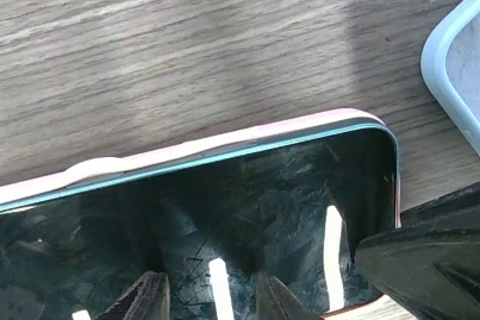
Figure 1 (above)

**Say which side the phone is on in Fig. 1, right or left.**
left

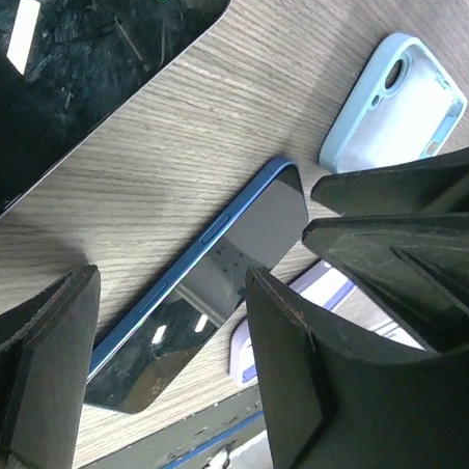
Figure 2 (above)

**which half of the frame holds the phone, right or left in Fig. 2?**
left

